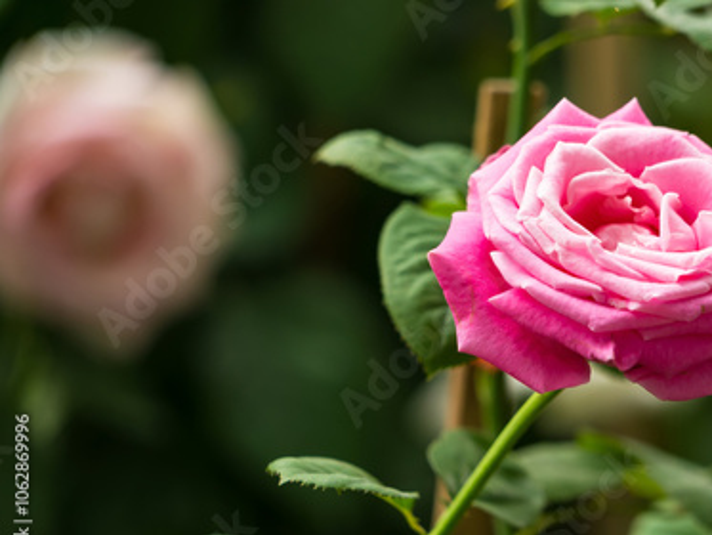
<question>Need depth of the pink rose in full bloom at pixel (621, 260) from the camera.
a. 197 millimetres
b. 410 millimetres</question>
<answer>b.</answer>
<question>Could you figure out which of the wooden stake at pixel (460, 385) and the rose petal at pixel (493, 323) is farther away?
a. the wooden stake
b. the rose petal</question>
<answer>a.</answer>
